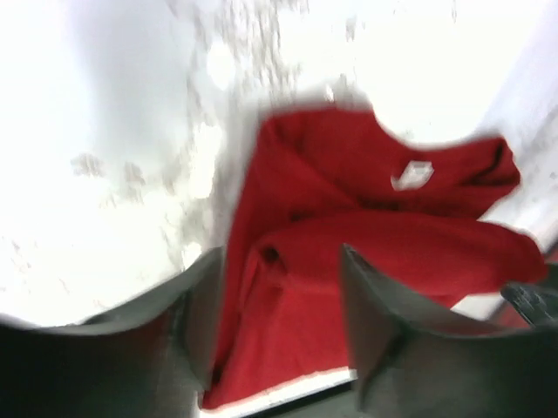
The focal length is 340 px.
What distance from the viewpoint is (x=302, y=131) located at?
7.21 inches

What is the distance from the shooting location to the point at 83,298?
194 mm

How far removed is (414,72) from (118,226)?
186 millimetres

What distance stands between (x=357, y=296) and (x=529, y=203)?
0.349 m

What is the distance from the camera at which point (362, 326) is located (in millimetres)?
104

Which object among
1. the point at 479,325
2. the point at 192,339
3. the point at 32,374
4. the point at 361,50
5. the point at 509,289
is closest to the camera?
the point at 32,374

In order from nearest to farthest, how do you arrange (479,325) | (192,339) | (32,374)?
(32,374) → (479,325) → (192,339)

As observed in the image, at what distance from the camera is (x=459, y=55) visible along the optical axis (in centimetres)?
20.3

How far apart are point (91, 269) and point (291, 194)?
0.118m

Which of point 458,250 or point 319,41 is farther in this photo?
point 458,250

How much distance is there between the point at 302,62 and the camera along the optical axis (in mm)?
165

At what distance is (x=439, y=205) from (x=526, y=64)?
4.37 inches

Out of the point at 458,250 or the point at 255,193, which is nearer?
the point at 255,193

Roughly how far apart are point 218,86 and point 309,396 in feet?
1.344

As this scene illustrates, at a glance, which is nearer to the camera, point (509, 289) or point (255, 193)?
point (255, 193)

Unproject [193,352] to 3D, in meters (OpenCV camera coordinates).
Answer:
(-0.026, 0.040, 0.096)

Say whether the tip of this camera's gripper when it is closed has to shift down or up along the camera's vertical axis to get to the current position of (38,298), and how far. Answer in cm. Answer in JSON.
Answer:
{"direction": "down", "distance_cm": 2.9}

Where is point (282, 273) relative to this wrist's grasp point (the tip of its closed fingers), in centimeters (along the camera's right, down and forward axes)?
(0.1, 1.6, 3.8)

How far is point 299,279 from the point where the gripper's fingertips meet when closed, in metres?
0.043

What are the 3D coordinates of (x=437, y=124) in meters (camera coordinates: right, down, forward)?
(0.104, -0.058, 0.230)

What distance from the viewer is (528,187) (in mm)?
340

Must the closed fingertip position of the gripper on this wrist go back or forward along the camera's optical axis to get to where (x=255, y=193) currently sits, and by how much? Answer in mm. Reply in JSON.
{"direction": "forward", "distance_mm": 39}

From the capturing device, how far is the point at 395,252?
0.677 feet

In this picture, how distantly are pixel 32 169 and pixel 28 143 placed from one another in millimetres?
12

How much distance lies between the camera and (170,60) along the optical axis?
0.463 ft

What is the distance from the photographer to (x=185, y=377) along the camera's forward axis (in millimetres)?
89

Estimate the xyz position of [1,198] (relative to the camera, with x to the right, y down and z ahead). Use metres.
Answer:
(-0.122, -0.005, 0.145)
